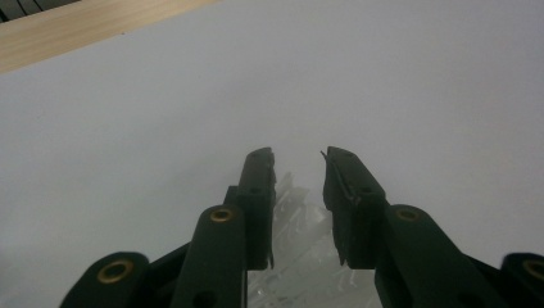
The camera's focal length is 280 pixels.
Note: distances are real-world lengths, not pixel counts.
A straight line from point <248, 53> to point <266, 295> would be 6.8 in long.
A straight line from point <326, 232> to point <41, 186> would be 6.3 in long.
A straight line from point <395, 226> to point <433, 188> would be 4.5 in long.
The depth at point <41, 186> is 6.2 in.
